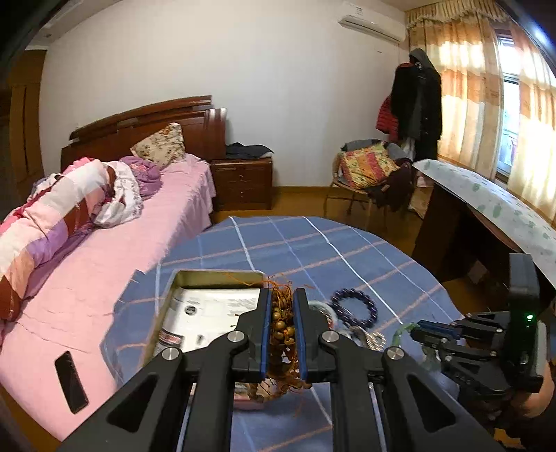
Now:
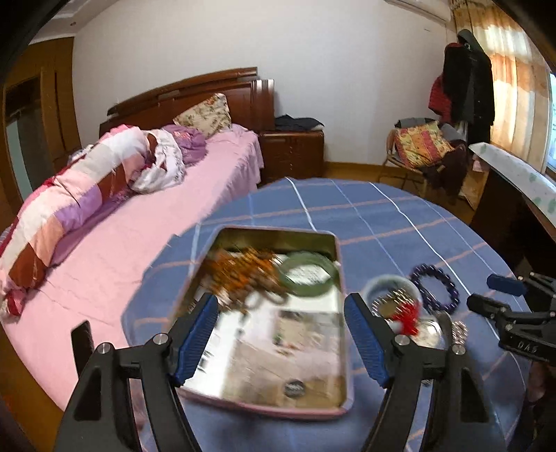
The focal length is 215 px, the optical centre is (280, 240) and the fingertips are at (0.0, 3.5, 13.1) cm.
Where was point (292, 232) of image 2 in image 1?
[232, 272]
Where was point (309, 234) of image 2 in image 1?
[244, 273]
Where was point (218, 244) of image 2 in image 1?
[176, 283]
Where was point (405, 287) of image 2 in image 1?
[323, 310]
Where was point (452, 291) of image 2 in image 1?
[371, 308]
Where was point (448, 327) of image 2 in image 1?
[364, 338]
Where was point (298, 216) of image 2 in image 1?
[239, 254]
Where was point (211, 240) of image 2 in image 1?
[170, 281]
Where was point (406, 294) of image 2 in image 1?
[323, 315]
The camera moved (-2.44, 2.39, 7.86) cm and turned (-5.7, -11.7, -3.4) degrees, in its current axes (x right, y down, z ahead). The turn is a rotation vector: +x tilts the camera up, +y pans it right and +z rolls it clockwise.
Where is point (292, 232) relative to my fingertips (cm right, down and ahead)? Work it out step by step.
In image 1: (232, 272)
Lens distortion: too large to triangulate
Depth by eye ~ 26.1 cm
Right of the camera = (x - centre x) * depth / focal length = (292 - 280) * 26.1 / 215 = 1.5 cm
Down from the camera = (y - centre y) * depth / focal length = (232 - 240) * 26.1 / 215 = -1.0 cm
From the fingertips = (right, down, depth) - fingertips = (1.5, -1.0, 26.1) - (0.0, 3.5, 13.1) = (1.5, -4.5, 13.0) cm
Is that point where the fingertips would close? no
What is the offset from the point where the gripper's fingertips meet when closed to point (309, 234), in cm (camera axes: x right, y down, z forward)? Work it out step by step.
In image 1: (244, 273)
Lens distortion: small
Corrected for the turn = (244, 273) rotated by (5.7, 11.7, 3.4) degrees = (287, 250)
Disparity in x = 287 - 309 = -22 px
Pixels from centre = 287 - 280 = 7 px
Depth = (focal length * move right - pixels from centre * move ahead) / disparity = (215 * (-2.44) - 7 * 7.86) / (-22) = (-524.6 - 55.02) / (-22) = -579.62 / (-22) = 26.3 cm
Right of the camera = (x - centre x) * depth / focal length = (309 - 280) * 26.3 / 215 = 3.5 cm
Down from the camera = (y - centre y) * depth / focal length = (234 - 240) * 26.3 / 215 = -0.7 cm
From the fingertips = (right, down, depth) - fingertips = (3.5, -0.7, 26.3) - (0.0, 3.5, 13.1) = (3.5, -4.2, 13.2) cm
Is that point where the fingertips would close? no
